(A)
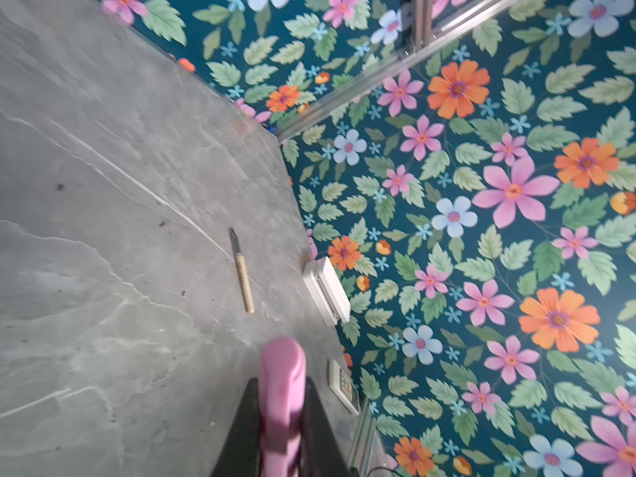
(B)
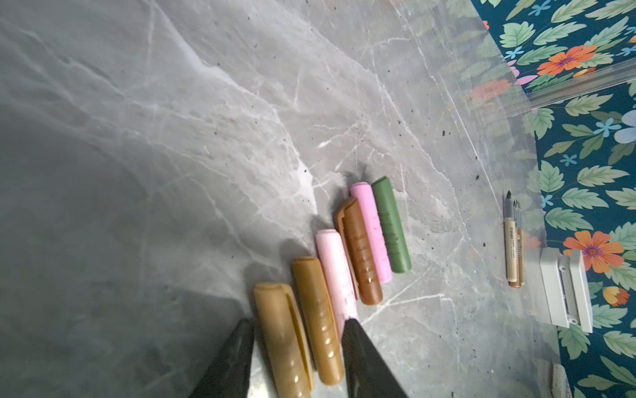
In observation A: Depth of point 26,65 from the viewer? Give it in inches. 7.9 inches or so.
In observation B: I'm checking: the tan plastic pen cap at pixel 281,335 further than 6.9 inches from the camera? No
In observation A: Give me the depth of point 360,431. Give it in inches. Around 24.2 inches.
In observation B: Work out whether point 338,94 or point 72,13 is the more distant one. The farther one is point 338,94.
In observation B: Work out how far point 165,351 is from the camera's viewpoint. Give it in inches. Looks like 3.1 inches.
